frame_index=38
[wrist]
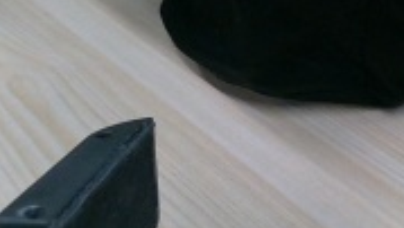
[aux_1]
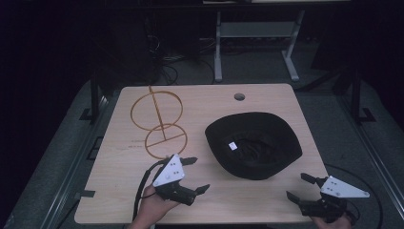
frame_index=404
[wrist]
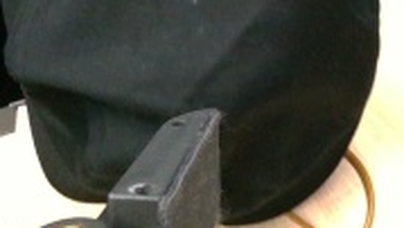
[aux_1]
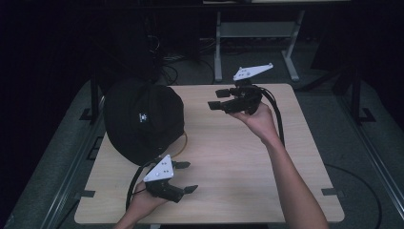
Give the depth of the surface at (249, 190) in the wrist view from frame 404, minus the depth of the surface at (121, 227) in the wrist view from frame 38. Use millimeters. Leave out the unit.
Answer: 159
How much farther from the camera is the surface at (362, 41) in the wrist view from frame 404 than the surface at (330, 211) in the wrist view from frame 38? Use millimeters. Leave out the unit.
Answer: 68
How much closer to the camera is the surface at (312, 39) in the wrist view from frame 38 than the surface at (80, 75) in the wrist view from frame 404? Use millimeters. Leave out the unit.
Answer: 43
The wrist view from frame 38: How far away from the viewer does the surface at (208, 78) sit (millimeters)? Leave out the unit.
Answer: 213
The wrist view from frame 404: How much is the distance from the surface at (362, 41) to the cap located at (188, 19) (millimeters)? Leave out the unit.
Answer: 83
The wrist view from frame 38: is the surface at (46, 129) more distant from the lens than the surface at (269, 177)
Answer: yes
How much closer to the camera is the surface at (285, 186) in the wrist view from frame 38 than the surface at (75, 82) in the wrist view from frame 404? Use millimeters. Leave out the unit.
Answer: 49
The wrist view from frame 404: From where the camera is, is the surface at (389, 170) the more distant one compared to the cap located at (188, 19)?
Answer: yes
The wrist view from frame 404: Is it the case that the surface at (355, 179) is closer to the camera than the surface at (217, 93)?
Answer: no
